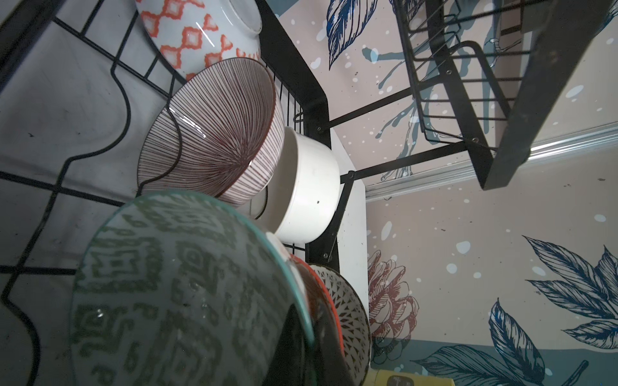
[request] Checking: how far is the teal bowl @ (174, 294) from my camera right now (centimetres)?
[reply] 13
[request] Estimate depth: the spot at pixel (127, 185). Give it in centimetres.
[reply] 16
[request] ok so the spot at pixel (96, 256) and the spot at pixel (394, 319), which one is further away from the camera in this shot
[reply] spot at pixel (394, 319)
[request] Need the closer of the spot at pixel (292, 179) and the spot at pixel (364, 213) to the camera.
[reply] spot at pixel (292, 179)
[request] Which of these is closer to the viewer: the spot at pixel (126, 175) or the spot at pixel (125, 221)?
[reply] spot at pixel (125, 221)
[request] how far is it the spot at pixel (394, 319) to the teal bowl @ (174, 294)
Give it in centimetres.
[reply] 58
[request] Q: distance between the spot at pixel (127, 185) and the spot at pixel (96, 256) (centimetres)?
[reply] 7
